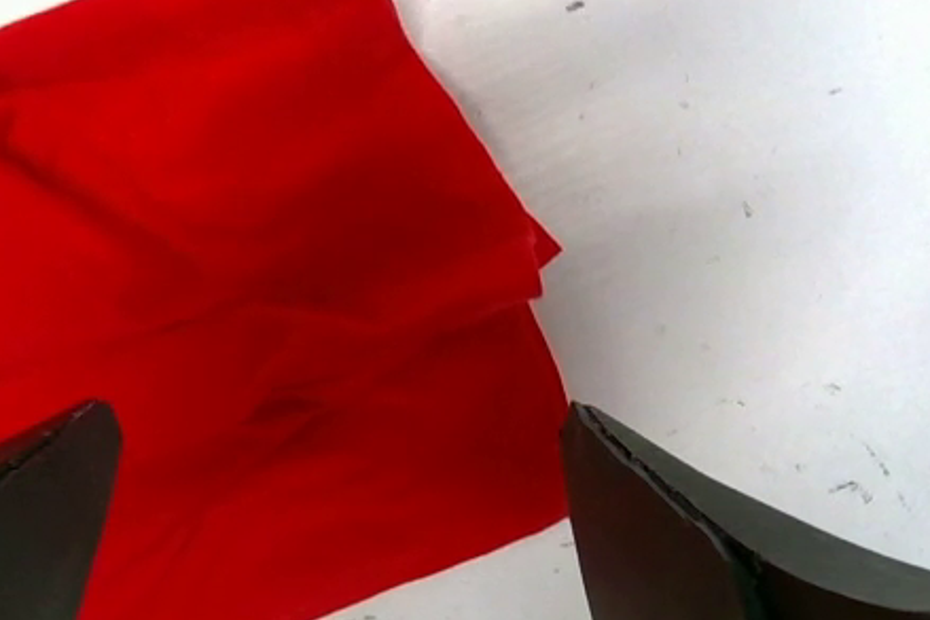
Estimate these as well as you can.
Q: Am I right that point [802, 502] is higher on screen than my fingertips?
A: No
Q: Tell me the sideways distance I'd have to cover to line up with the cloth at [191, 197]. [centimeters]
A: Left by 4.1 centimeters
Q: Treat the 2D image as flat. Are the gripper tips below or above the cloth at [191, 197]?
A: Below
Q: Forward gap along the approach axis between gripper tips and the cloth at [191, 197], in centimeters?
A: 8.0 centimeters
